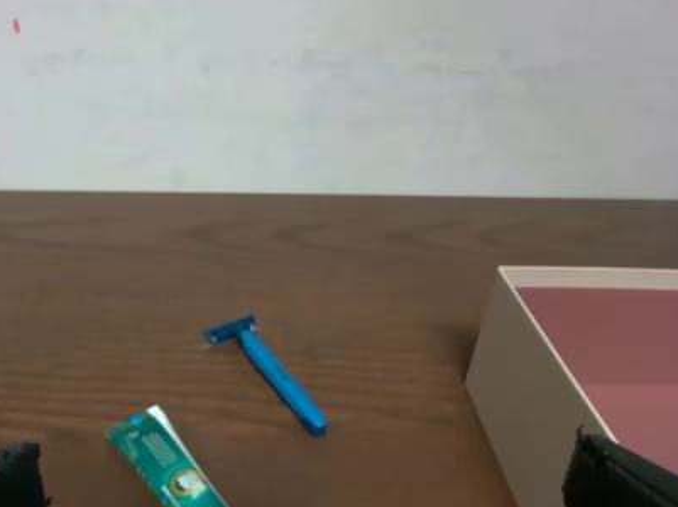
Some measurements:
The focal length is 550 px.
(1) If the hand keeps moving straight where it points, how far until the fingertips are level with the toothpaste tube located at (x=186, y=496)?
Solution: approx. 4.7 inches
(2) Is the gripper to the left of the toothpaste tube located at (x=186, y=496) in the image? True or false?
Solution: false
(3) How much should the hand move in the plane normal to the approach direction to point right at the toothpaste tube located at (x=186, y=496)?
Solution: left 2.0 inches, down 5.5 inches
